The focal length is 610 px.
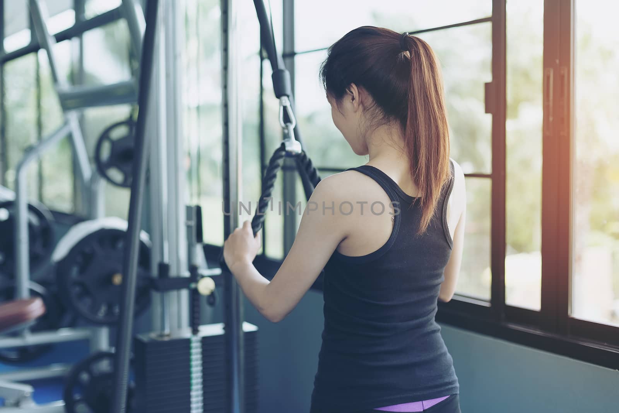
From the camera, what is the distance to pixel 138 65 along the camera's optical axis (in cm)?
212

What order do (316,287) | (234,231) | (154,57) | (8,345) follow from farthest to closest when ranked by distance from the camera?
1. (8,345)
2. (316,287)
3. (154,57)
4. (234,231)

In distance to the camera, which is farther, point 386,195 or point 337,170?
point 337,170

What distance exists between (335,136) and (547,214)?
123 cm

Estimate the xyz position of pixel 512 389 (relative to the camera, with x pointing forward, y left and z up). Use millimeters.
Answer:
(1650, -544, -492)

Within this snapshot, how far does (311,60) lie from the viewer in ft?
8.26

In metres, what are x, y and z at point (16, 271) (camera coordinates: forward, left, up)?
(3.09, 1.47, -0.32)

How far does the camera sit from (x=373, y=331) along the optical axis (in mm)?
1042

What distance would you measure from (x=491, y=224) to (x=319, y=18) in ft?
3.98

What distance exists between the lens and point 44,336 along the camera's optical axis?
3.15 metres

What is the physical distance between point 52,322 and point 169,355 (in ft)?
5.95

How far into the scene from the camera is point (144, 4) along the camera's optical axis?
3172 mm

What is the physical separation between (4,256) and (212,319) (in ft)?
4.34

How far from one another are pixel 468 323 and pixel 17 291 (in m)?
2.32

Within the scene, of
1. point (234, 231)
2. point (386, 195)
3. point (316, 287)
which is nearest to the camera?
point (386, 195)

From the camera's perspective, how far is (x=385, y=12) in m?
2.37

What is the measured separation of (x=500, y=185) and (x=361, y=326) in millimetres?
851

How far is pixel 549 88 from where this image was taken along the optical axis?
62.2 inches

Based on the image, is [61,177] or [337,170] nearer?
[337,170]

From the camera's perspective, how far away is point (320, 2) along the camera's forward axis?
2.53m

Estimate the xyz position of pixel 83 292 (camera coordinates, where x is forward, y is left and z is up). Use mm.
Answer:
(2529, 929, -355)

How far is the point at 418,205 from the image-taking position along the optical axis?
104 centimetres

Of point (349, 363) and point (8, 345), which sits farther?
point (8, 345)
